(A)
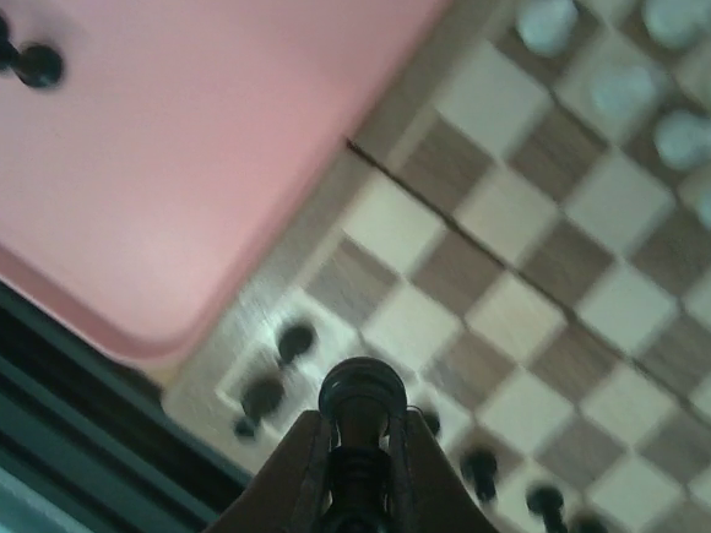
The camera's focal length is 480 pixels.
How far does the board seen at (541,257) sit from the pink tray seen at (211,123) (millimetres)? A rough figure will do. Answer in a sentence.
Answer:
In the real scene, the pink tray seen at (211,123) and the board seen at (541,257) are separated by 149 mm, point to point.
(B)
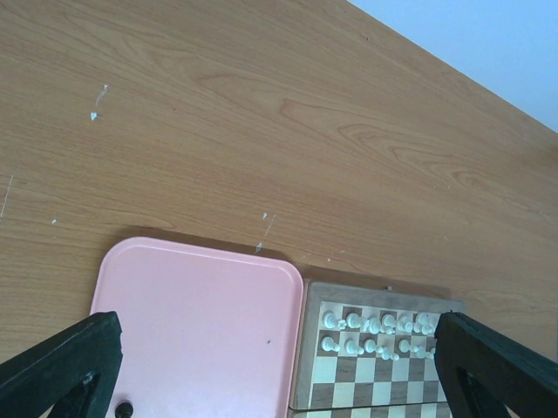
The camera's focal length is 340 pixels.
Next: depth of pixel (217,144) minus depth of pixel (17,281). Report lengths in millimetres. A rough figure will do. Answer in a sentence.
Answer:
The front-to-back separation from pixel (17,281) back to pixel (217,144) is 93 mm.
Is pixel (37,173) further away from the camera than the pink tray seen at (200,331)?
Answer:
No
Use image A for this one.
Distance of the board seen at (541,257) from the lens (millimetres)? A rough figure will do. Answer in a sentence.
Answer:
The board seen at (541,257) sits 187 mm from the camera.
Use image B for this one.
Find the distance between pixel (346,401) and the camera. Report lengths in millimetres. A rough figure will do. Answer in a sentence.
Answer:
Pixel (346,401) appears at a camera distance of 406 mm.
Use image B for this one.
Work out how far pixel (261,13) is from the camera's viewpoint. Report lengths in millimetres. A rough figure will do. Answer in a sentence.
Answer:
The camera's distance to pixel (261,13) comes out to 422 mm.
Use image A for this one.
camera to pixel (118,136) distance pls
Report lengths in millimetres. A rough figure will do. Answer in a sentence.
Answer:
The camera sees pixel (118,136) at a depth of 212 mm.
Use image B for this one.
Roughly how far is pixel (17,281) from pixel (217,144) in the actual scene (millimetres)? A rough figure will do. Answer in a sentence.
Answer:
Pixel (17,281) and pixel (217,144) are 227 mm apart.
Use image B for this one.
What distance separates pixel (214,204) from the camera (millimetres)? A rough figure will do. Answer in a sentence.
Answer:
The camera's distance to pixel (214,204) comes out to 376 mm.
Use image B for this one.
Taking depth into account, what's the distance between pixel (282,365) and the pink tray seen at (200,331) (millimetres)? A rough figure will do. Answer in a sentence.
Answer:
The pink tray seen at (200,331) lies at a distance from pixel (282,365) of about 108 mm.
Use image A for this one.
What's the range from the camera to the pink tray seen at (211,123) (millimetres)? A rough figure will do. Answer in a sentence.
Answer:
Seen from the camera, the pink tray seen at (211,123) lies at a depth of 208 mm.
